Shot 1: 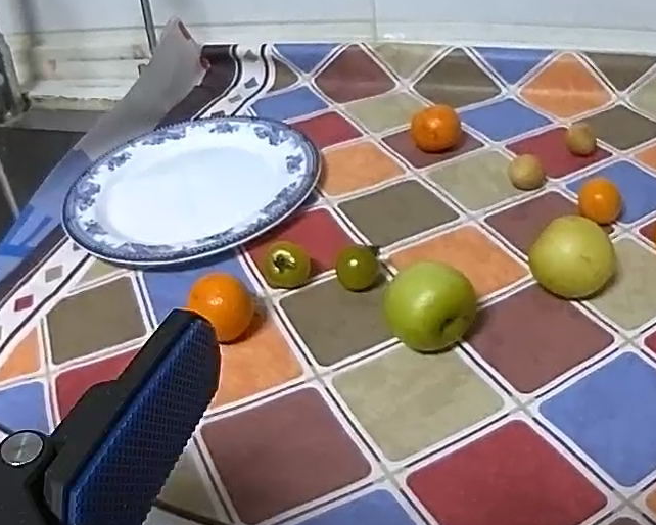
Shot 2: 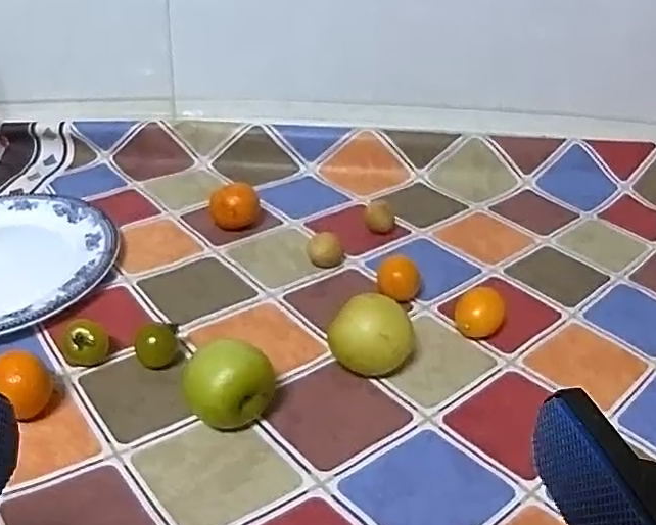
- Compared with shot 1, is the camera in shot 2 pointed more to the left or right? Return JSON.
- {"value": "right"}
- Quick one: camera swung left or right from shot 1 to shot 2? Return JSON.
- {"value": "right"}
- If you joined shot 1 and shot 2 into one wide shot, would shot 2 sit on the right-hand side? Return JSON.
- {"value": "yes"}
